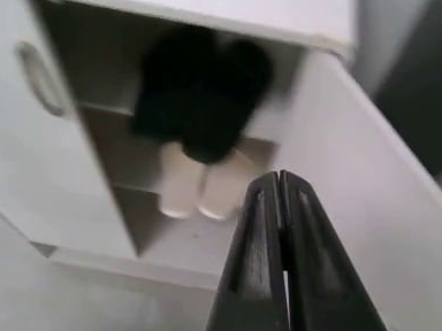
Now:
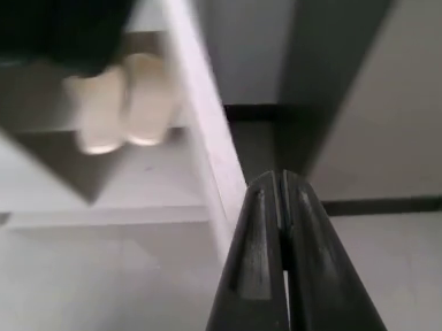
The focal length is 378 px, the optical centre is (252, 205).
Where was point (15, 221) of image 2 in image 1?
[59, 256]
